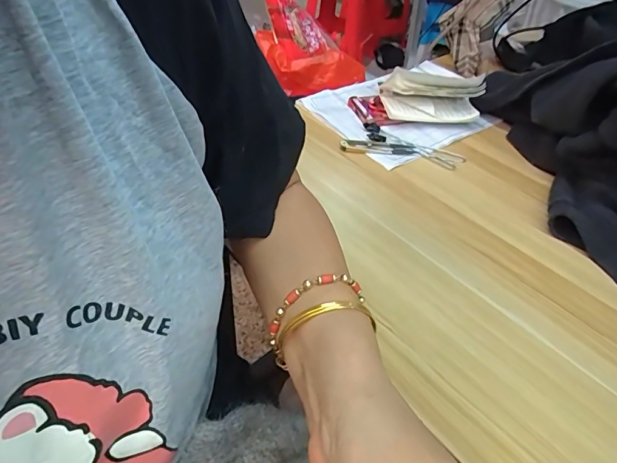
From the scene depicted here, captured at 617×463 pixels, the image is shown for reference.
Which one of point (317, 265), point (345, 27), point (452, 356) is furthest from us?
point (345, 27)

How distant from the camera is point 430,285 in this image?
0.378 metres

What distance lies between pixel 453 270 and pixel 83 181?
0.335 metres

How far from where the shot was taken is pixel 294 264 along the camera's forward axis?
0.948ft

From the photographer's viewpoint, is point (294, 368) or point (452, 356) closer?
point (294, 368)

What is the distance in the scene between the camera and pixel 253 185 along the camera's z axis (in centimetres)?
28.3

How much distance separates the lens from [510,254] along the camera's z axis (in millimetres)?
416

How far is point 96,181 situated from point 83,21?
0.062 metres

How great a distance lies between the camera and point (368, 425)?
0.163m

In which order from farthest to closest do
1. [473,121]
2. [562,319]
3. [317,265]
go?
[473,121], [562,319], [317,265]

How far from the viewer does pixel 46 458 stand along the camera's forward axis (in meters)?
0.184

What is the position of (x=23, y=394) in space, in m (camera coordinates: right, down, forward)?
(-0.118, 0.067, 0.171)

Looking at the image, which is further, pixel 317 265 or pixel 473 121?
pixel 473 121

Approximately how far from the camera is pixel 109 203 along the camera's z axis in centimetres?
16.7

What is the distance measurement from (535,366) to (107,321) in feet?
1.045

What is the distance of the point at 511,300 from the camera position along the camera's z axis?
37.4cm

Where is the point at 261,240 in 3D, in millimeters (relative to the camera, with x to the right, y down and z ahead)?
(-35, 7, 304)

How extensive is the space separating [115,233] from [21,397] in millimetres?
77

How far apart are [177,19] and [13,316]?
0.477ft

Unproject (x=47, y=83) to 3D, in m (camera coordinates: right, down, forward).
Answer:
(-0.090, -0.051, 0.142)

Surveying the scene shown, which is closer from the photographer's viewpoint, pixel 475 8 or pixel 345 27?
pixel 475 8

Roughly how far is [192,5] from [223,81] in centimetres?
3.9

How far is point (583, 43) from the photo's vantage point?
61.2 centimetres
